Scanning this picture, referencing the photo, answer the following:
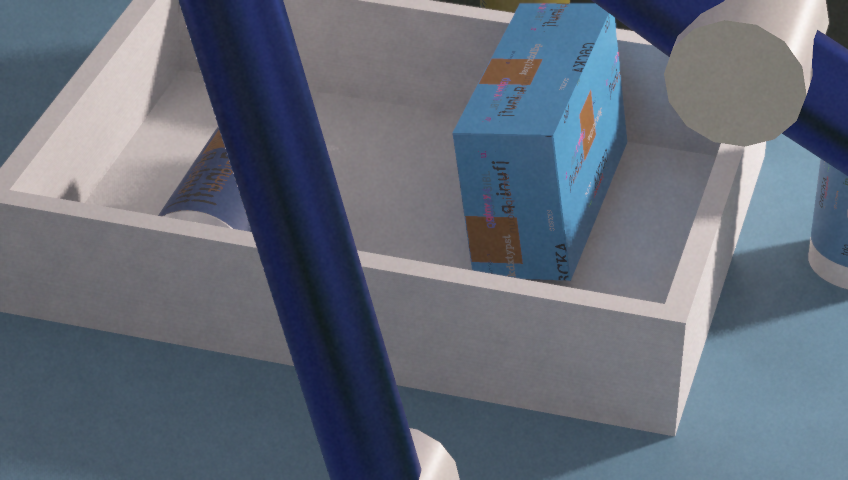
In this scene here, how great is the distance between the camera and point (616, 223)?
155.4 cm

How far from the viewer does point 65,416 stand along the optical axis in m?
1.389

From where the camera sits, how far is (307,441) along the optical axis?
54.15 inches

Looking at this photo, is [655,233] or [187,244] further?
[655,233]

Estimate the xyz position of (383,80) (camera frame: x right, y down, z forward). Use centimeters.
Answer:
(-2.6, -10.3, 165.8)

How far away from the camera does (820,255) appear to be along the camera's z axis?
1510mm

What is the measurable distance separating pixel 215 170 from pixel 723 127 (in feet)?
1.858

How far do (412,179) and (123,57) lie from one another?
0.193 metres

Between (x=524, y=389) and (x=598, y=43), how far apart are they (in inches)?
9.63

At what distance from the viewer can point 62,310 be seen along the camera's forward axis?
1455 mm

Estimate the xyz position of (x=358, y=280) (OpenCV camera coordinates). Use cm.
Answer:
(-2.8, 1.7, 108.2)

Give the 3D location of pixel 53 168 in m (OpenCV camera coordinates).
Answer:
(-0.216, -0.042, 1.498)

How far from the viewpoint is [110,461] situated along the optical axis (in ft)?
4.454

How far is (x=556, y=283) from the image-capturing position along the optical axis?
1.499 meters

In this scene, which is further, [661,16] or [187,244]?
[187,244]

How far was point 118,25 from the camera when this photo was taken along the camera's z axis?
1596mm

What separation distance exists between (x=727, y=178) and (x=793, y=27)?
1.733ft

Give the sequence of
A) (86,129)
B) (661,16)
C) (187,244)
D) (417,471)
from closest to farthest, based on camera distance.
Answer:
(661,16), (417,471), (187,244), (86,129)

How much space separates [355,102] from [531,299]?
341mm

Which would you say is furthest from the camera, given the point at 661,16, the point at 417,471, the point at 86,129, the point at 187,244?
the point at 86,129

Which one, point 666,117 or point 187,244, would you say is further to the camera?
point 666,117

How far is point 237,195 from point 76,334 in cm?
12.0

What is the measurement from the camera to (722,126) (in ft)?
3.125
